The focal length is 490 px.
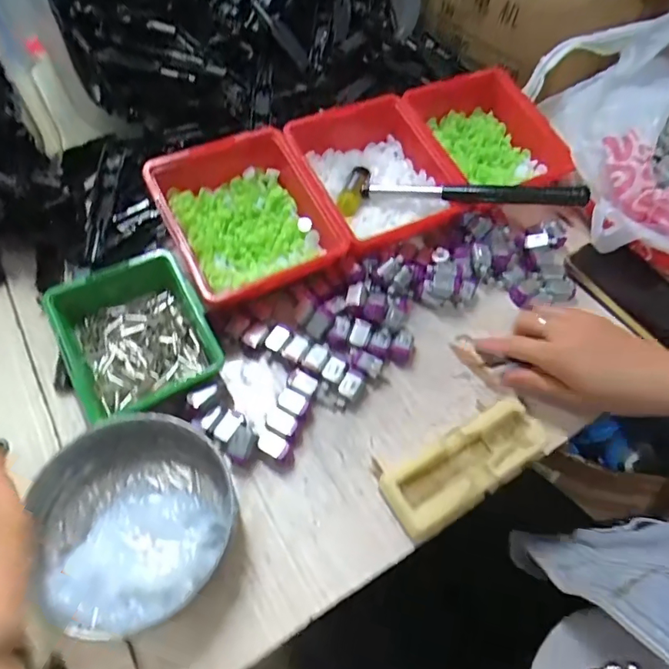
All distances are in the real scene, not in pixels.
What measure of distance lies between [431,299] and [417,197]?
11.2 cm

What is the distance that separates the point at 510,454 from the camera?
0.379 m

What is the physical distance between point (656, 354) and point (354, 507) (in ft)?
0.836

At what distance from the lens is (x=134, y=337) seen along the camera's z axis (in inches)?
16.50

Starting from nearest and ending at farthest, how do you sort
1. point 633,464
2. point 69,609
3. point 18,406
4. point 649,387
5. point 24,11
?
point 69,609
point 649,387
point 18,406
point 24,11
point 633,464

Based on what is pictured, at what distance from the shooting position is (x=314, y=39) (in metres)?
0.641

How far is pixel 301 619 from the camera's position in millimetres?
334

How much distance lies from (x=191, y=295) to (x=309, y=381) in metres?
0.128

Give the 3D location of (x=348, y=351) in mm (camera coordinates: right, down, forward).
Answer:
(13, 15, 446)

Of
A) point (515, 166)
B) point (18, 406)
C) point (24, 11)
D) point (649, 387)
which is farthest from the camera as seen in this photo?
point (515, 166)

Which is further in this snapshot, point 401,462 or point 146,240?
point 146,240

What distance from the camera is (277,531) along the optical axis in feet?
1.198

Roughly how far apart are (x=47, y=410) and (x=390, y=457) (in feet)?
0.952

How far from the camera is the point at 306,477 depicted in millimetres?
387

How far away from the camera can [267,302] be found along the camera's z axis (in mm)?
455

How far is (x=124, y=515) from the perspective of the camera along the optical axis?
350 mm

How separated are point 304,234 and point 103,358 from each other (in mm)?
217

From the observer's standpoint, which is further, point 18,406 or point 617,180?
point 617,180

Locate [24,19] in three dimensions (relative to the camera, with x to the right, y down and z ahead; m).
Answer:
(-0.297, -0.303, 0.468)

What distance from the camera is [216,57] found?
0.593 meters

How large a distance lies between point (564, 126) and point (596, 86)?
50 mm

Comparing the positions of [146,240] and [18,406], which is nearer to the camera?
[18,406]

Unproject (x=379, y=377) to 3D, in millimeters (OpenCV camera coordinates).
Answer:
(40, 39, 437)
